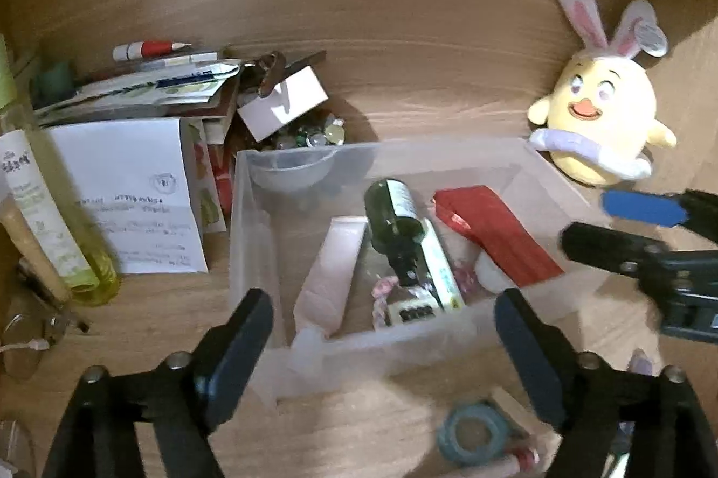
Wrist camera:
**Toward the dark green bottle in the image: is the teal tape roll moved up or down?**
up

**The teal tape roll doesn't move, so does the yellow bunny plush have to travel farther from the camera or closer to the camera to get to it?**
closer

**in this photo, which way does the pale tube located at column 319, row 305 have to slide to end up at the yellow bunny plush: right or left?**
right

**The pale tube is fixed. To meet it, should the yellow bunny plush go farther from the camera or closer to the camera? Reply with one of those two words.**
closer

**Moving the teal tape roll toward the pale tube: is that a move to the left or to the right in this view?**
left

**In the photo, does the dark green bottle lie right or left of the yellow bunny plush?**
left

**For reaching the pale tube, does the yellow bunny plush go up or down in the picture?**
down

